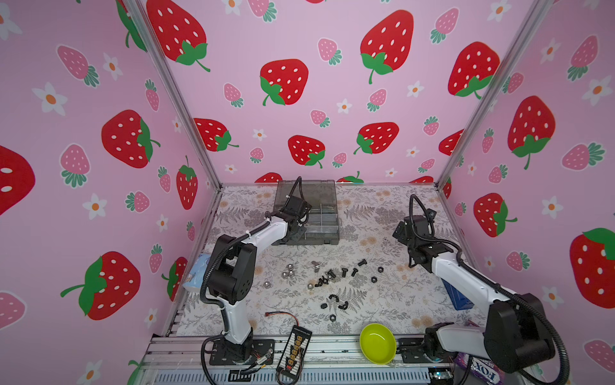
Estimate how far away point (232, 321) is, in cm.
58.0
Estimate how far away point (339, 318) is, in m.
0.82
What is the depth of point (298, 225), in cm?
87.0
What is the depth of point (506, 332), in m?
0.41
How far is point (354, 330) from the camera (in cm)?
79.8
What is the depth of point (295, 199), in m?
0.78
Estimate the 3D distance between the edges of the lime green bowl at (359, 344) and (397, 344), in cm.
11.7
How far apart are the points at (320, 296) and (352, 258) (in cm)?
20.9
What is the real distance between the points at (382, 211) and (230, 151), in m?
0.78
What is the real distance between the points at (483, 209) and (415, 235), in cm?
48.1
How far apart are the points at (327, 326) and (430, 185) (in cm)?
89.4
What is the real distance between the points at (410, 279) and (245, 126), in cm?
93.2
